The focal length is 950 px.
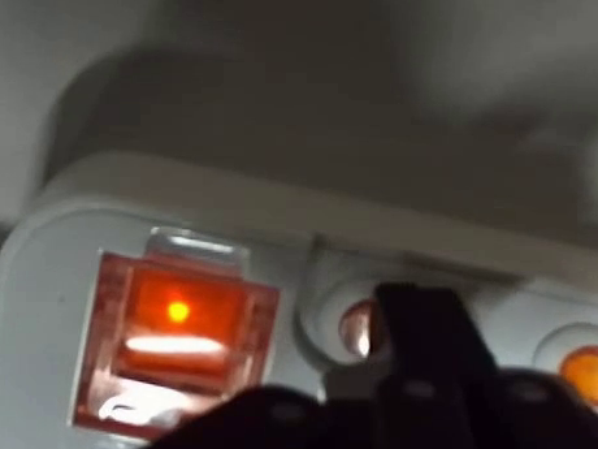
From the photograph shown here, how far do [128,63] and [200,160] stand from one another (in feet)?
0.083

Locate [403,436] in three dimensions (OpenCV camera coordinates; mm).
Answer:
(12, 25, 113)

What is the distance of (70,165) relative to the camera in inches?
7.60

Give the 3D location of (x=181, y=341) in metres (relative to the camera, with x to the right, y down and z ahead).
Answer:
(-0.022, 0.022, 0.178)

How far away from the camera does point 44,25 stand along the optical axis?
19.4cm

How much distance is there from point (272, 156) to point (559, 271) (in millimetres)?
63

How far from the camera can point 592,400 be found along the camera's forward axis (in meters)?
0.183

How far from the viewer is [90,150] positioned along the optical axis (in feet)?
0.662

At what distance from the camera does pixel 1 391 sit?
0.178 m

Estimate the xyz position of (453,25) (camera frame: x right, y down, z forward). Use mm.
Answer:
(31, -40, 197)

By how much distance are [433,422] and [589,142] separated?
10.6cm

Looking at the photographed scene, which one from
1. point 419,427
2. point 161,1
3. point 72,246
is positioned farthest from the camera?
point 161,1

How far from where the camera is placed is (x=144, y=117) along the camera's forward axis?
200mm

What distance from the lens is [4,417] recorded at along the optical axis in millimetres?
179

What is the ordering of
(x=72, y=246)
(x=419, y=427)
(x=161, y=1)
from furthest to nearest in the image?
(x=161, y=1) > (x=72, y=246) > (x=419, y=427)

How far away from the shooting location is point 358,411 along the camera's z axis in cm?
13.2

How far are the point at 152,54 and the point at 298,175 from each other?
0.130ft

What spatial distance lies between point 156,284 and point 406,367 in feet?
0.186

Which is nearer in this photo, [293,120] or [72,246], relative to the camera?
[72,246]

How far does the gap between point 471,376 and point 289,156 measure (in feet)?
0.265

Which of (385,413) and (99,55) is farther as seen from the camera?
(99,55)

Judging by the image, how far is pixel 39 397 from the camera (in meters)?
0.178

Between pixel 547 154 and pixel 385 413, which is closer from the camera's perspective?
pixel 385 413
